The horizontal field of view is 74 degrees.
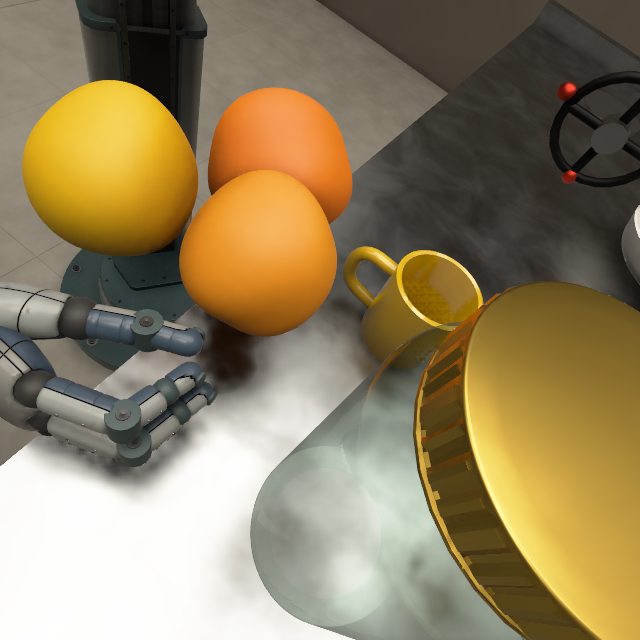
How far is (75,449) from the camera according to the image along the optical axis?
0.25 metres

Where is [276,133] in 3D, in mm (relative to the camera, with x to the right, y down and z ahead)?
(-24, -103, 235)

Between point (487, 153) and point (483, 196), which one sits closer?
point (483, 196)

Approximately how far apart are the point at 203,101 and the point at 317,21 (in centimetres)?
116.9

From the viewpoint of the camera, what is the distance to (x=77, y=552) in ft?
0.76

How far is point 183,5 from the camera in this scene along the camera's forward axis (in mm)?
716

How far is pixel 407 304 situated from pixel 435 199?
9.53 inches

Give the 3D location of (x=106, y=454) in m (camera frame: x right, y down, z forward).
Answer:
(-0.105, 0.066, 0.209)

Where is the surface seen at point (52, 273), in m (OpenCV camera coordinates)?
(-0.794, -0.138, 1.260)

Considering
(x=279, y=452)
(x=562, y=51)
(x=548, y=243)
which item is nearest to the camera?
(x=279, y=452)

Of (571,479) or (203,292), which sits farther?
(203,292)

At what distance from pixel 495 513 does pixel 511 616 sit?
0.03m

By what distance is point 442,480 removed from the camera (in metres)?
0.09

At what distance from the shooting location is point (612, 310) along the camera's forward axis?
11.5cm

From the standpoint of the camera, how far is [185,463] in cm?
26.8

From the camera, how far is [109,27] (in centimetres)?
69.3

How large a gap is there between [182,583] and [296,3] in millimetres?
3098

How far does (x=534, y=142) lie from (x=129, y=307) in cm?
99.2

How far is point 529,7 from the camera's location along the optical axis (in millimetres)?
2110

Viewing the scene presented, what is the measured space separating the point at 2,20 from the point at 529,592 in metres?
2.47

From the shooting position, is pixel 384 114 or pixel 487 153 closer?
pixel 487 153

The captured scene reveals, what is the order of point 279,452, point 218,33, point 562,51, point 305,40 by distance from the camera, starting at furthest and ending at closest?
point 305,40 > point 218,33 > point 562,51 > point 279,452

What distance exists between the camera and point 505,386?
90 millimetres
